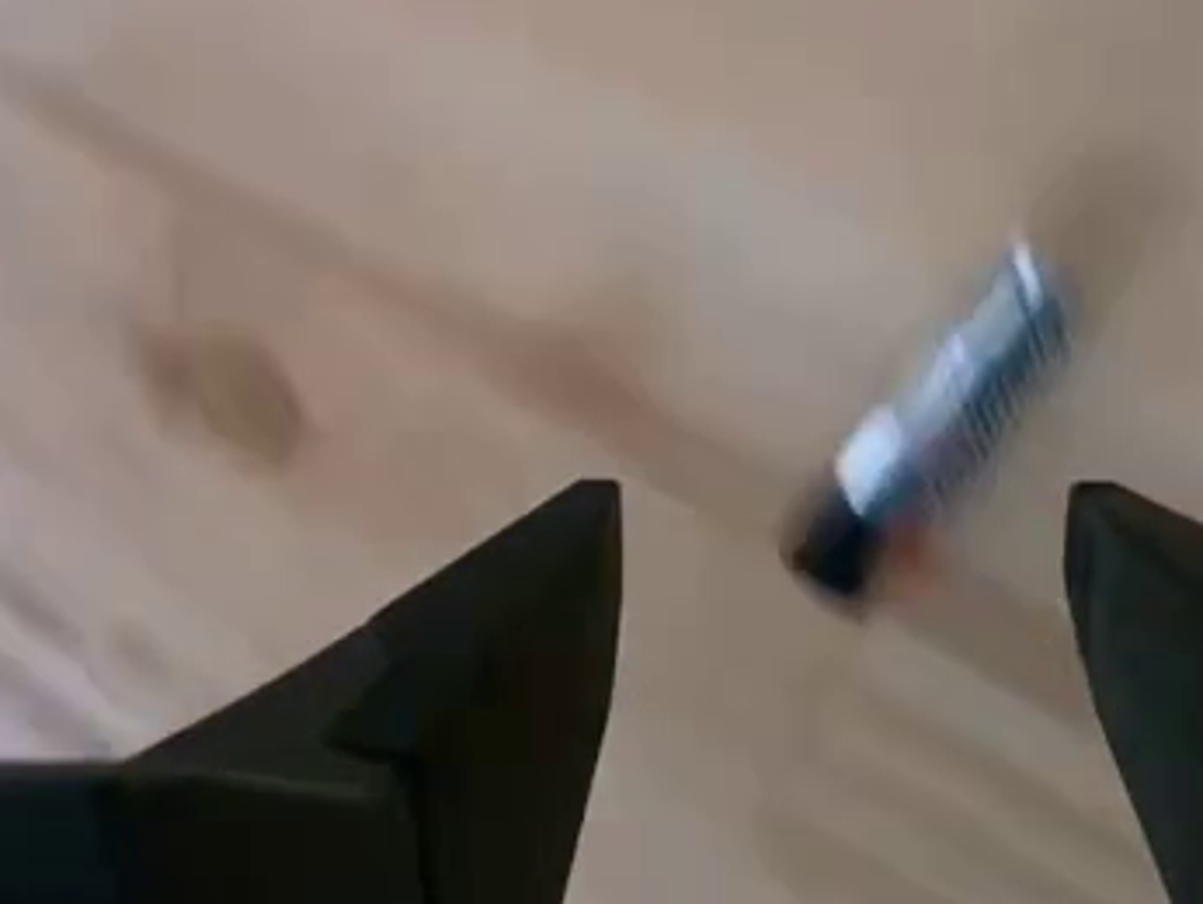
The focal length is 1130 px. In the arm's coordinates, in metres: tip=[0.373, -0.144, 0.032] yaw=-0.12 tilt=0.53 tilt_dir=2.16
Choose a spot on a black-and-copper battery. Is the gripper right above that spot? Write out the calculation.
Black-and-copper battery: pixel (916, 453)
Spot straight below the gripper: (943, 502)
Error right in the image ≈ -0.004 m
Error up in the image ≈ 0.007 m
Image right, in the arm's axes = (cos(yaw), sin(yaw)) = (cos(-0.12), sin(-0.12)) = (0.993, -0.120)
Image up, in the arm's axes = (-sin(yaw), cos(yaw)) = (0.120, 0.993)
Move = error right · image right + error up · image up = -0.004 · (0.993, -0.120) + 0.007 · (0.120, 0.993) = (-0.003, 0.007) m
Goal = tip + move = (0.373, -0.144) + (-0.003, 0.007) = (0.370, -0.137) m
Distance to move = √((-0.003)² + 0.007²) = 0.008 m
Lined up (within 0.02 m)? 0.008 < 0.02, so yes
